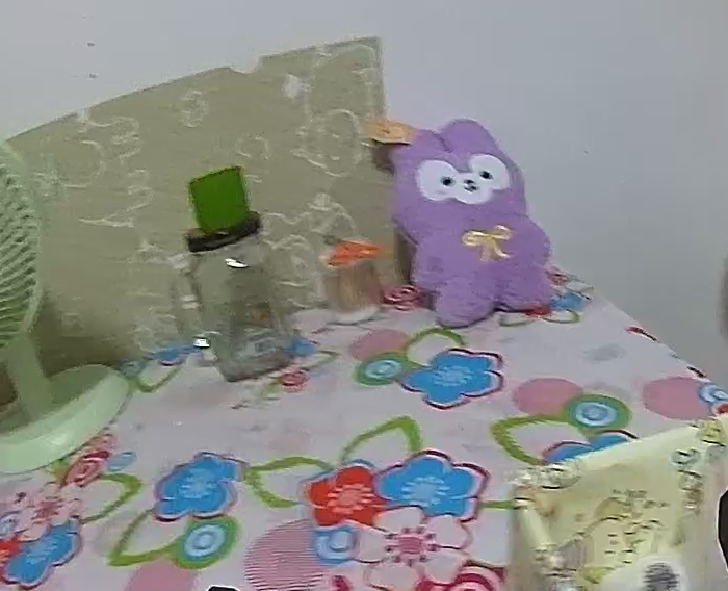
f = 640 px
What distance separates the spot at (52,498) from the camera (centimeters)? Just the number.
47.9
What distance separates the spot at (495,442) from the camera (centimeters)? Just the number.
41.7
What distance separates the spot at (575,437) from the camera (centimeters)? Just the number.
40.2
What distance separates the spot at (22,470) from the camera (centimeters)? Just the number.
53.2
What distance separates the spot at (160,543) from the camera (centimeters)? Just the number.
39.5
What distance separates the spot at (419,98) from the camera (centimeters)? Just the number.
67.7
